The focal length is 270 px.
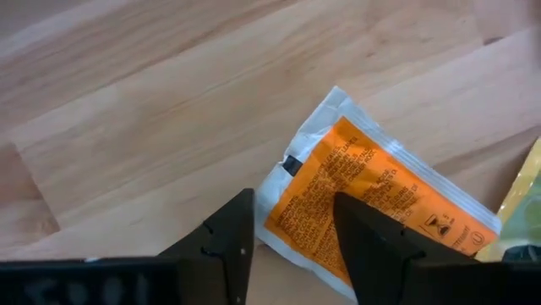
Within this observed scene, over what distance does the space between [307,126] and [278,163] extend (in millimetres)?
18

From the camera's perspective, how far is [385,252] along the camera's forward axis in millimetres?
68

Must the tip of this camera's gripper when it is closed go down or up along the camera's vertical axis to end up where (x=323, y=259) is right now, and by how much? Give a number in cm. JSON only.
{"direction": "down", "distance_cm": 2.5}

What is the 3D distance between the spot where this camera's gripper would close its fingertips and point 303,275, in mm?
33

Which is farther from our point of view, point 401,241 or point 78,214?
point 78,214

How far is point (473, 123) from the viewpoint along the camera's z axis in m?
0.11

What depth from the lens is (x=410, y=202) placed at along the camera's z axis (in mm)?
107

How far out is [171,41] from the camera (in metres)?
0.10

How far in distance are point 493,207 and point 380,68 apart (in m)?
0.08

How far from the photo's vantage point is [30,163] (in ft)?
0.35

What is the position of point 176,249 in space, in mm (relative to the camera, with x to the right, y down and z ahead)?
(-22, 22, 62)

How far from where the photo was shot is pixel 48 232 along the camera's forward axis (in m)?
0.11

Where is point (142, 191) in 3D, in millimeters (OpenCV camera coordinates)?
(-52, 14, 109)

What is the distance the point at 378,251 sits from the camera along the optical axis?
0.236 ft

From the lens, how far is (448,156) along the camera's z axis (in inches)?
4.38

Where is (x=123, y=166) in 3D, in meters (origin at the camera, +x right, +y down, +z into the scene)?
(-0.059, 0.005, 0.108)

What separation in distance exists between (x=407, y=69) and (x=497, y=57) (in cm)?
3.6

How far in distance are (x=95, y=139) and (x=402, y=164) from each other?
122 millimetres

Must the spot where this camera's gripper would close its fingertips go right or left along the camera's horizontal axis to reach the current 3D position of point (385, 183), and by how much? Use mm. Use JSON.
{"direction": "right", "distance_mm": 34}

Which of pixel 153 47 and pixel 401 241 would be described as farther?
pixel 153 47

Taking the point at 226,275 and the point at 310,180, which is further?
the point at 310,180

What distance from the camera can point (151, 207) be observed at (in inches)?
4.34

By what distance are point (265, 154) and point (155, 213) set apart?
0.165 feet

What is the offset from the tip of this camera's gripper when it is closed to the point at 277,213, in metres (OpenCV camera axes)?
(-0.008, 0.005, 0.002)
